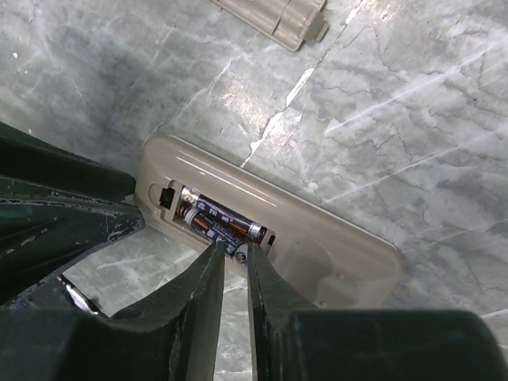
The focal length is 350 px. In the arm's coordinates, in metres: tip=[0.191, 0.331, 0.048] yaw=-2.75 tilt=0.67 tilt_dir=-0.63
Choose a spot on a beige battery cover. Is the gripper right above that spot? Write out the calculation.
Beige battery cover: pixel (290, 20)
Going straight down, the gripper lands at: (246, 239)
Error right in the image ~ 0.012 m
Error up in the image ~ 0.092 m
Image right, in the arm's axes = (cos(yaw), sin(yaw)) = (cos(-2.75), sin(-2.75)) = (-0.924, -0.382)
Image up, in the arm's axes = (-sin(yaw), cos(yaw)) = (0.382, -0.924)
Move = error right * image right + error up * image up = 0.012 * (-0.924, -0.382) + 0.092 * (0.382, -0.924) = (0.024, -0.090) m
Goal = tip + move = (0.191, 0.331) + (0.024, -0.090) = (0.215, 0.241) m
Distance to move = sqrt(0.024**2 + (-0.090)**2) = 0.093 m
Lined up (within 0.02 m)? 0.093 >= 0.02, so no
